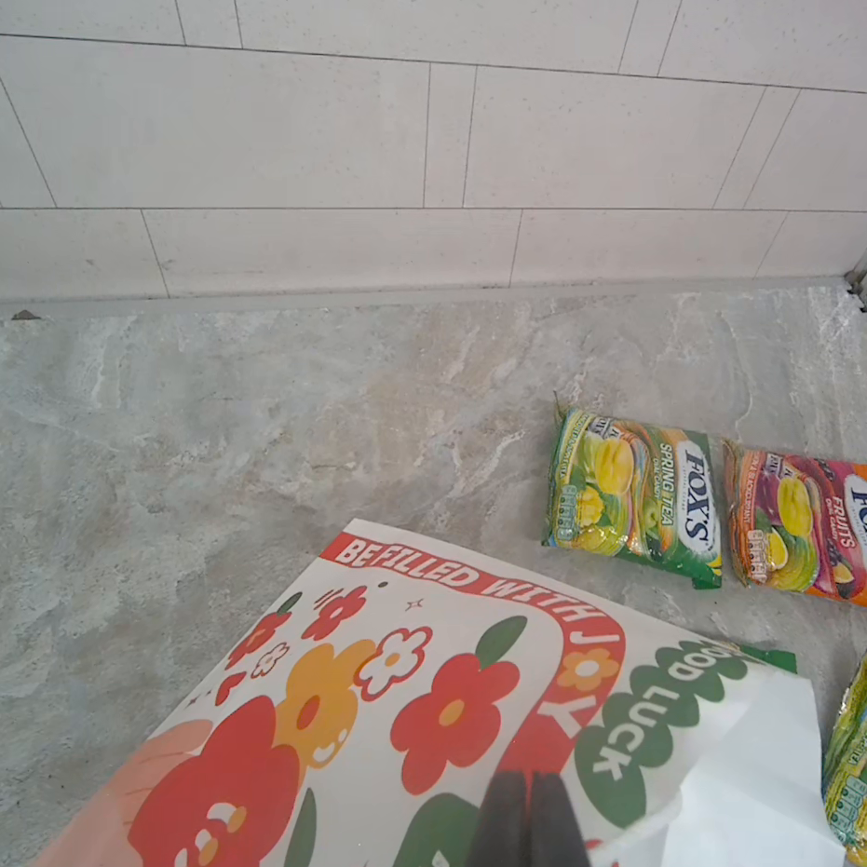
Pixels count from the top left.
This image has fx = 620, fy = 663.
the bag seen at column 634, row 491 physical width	5.5 inches
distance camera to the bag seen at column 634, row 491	19.2 inches
